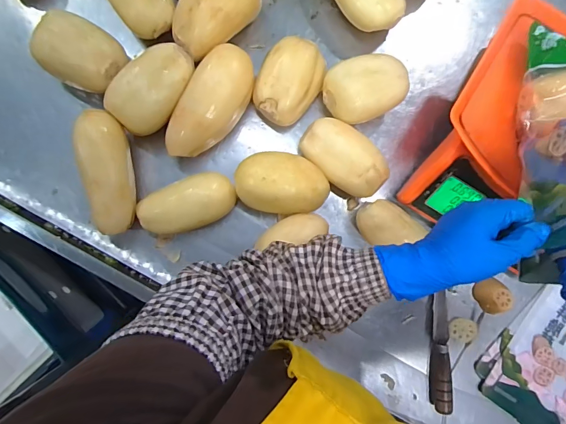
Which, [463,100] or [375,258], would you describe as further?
[463,100]

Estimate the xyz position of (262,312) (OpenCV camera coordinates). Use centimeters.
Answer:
(-1.9, 9.6, 34.2)

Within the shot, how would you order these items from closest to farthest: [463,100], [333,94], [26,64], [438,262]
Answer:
[438,262] → [463,100] → [333,94] → [26,64]

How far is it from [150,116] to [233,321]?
0.306m

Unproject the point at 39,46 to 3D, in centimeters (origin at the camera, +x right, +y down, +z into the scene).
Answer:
(-31.3, -21.4, 46.1)

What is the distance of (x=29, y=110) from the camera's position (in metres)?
0.534

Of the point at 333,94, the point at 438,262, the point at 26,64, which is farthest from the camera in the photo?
the point at 26,64

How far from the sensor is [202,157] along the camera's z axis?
536 millimetres

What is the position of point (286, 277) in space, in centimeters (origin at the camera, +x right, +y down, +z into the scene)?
(0.4, 6.2, 34.2)

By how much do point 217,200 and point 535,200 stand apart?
36.5 cm

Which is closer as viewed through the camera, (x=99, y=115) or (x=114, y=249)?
(x=99, y=115)

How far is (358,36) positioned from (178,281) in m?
0.451

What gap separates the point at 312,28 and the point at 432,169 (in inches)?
11.00

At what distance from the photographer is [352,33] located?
0.545m

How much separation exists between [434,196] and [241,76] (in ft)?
1.022

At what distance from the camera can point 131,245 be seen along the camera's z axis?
54.0 cm

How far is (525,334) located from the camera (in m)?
0.541

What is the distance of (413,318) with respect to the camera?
54.2cm

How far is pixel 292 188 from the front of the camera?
46.6 centimetres

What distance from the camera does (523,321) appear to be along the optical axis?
541 mm

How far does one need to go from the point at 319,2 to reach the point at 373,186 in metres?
0.299

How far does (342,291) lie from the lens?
1.136 feet

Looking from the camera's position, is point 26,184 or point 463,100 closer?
point 463,100
